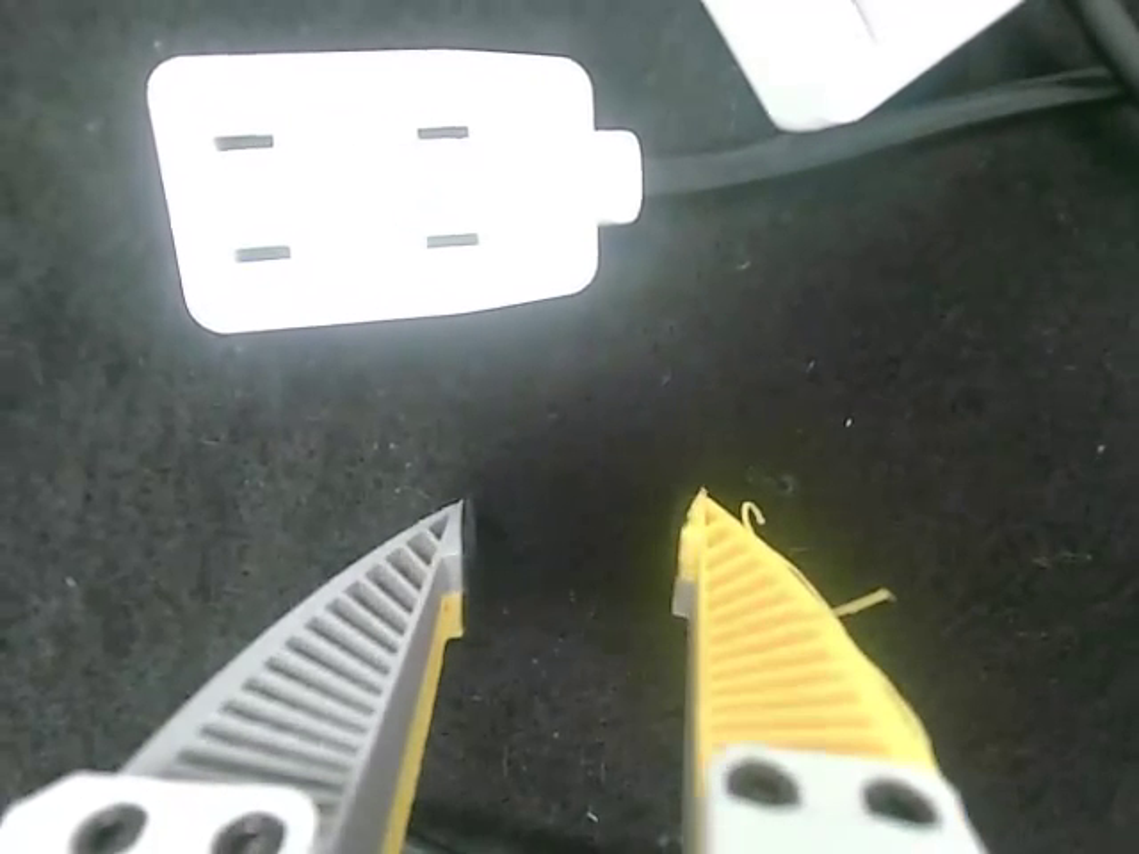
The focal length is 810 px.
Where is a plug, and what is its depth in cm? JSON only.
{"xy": [374, 185], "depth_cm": 9.1}
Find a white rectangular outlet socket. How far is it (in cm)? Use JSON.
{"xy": [824, 63], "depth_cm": 9.3}
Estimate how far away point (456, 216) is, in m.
0.093
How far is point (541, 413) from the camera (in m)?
0.120
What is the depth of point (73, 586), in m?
0.122
